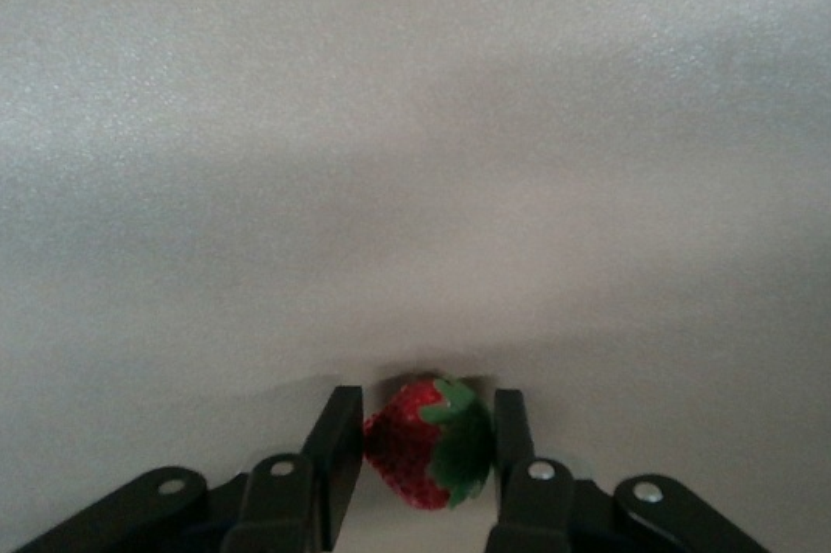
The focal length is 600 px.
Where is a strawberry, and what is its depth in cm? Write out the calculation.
Location: (415, 451)
Edge pixels: (391, 487), (481, 397)
Size in pixels = √((481 − 391)² + (487 − 397)²) = 127 px
Real size ≈ 3.1 cm
Depth = focal length × real size ÷ size in pixels = 600 × 3.1 ÷ 127 = 14.6 cm
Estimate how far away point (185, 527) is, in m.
0.105
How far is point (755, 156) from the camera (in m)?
0.153
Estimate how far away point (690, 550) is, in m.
0.094
